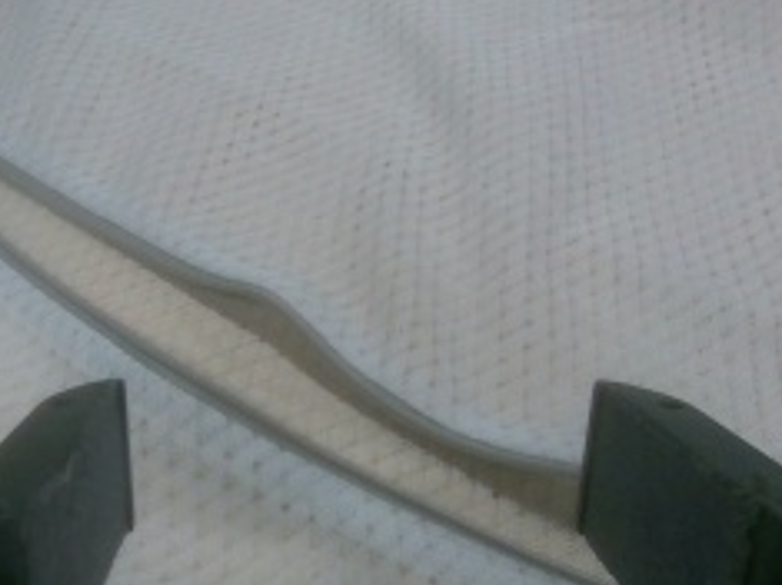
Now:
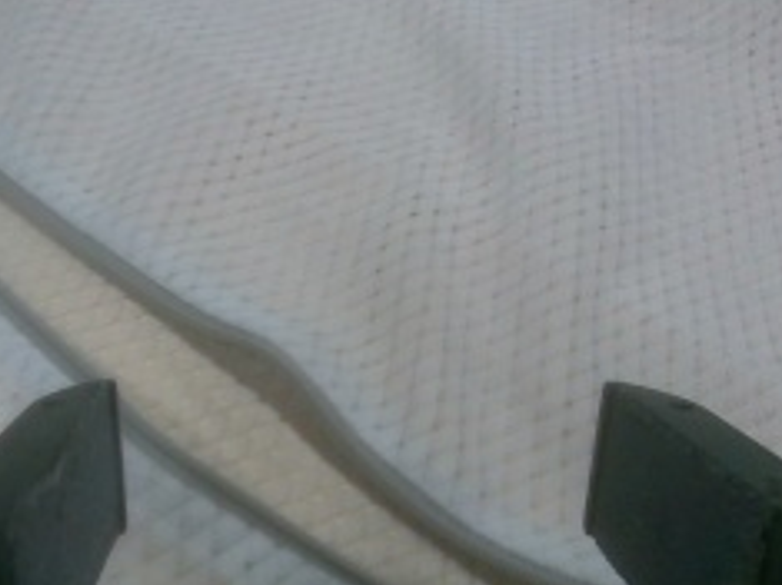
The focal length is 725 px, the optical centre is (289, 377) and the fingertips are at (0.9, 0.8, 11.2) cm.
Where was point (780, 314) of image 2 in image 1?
[714, 237]
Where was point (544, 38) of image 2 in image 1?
[495, 23]
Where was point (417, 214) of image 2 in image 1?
[388, 178]
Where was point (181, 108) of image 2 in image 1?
[177, 108]
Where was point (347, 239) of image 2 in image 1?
[328, 204]
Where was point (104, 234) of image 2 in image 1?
[118, 215]
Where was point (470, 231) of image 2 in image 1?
[436, 189]
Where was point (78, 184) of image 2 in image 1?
[93, 177]
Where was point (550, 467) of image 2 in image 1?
[514, 375]
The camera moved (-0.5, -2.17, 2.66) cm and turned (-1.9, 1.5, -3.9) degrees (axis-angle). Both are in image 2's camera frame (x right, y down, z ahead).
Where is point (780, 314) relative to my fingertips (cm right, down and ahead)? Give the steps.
Same point in image 1: (714, 237)
Lens distortion: small
With the camera's turn undone = (714, 237) rotated by (1.9, -1.5, 3.9) degrees = (701, 243)
Shift in x = 701 - 780 = -79 px
Pixels from centre = 701 - 289 = 412 px
Depth = (focal length * move right - pixels from centre * move ahead) / shift = (725 * (-0.5) - 412 * 2.66) / (-79) = (-362.5 - 1095.92) / (-79) = -1458.42 / (-79) = 18.5 cm
Right of the camera ≈ 12.7 cm
Down from the camera ≈ -1.6 cm
From the fingertips = (right, down, depth) - fingertips = (12.7, -1.6, 18.5) - (0.9, 0.8, 11.2) = (11.8, -2.4, 7.3) cm
Between the fingers? no
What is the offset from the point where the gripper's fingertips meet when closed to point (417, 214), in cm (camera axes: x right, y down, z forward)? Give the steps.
Same point in image 1: (388, 178)
Lens distortion: small
With the camera's turn undone = (388, 178) rotated by (1.9, -1.5, 3.9) degrees = (384, 159)
Shift in y = 159 - 214 = -55 px
Pixels from centre = 159 - 377 = -218 px
Depth = (focal length * move down - pixels from centre * move ahead) / shift = (725 * (-2.17) - (-218) * 2.66) / (-55) = (-1573.25 - (-579.88)) / (-55) = -993.37 / (-55) = 18.1 cm
Right of the camera = (x - centre x) * depth / focal length = (417 - 289) * 18.1 / 725 = 3.2 cm
Down from the camera = (y - centre y) * depth / focal length = (214 - 377) * 18.1 / 725 = -4.1 cm
From the fingertips = (right, down, depth) - fingertips = (3.2, -4.1, 18.1) - (0.9, 0.8, 11.2) = (2.3, -4.9, 6.9) cm
Between the fingers? no
